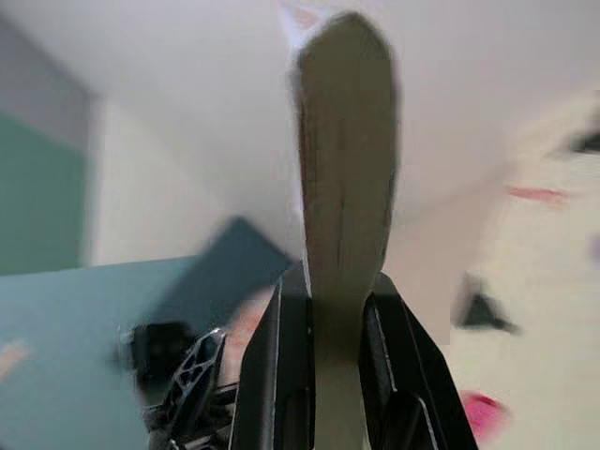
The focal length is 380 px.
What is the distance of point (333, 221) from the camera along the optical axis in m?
0.068

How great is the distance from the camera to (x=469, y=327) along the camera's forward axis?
0.760m

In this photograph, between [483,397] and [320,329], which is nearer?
[320,329]

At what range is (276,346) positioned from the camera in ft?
0.223

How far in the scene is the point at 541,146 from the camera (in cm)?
85.5

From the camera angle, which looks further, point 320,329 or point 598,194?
point 598,194

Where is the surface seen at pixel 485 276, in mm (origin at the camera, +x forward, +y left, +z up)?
(825, -405, -119)

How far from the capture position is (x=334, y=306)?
0.076 m

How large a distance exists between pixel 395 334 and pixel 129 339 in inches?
10.25

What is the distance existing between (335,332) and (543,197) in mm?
852

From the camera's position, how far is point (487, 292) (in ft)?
2.569

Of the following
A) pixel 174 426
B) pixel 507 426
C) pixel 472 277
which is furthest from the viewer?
pixel 472 277

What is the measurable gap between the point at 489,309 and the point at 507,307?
80 mm

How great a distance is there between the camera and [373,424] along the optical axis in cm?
7.2

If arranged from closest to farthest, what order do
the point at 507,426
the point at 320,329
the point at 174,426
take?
the point at 320,329, the point at 174,426, the point at 507,426

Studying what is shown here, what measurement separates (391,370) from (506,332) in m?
0.730

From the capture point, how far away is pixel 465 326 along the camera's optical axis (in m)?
0.768

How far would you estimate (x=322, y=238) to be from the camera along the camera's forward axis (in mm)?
69

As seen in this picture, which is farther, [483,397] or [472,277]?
[472,277]

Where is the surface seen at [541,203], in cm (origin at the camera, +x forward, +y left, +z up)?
(76.2, -48.8, 3.5)

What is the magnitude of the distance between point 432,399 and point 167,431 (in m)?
0.205

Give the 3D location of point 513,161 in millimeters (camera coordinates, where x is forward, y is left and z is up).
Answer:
(913, -517, 144)

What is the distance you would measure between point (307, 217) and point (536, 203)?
855mm
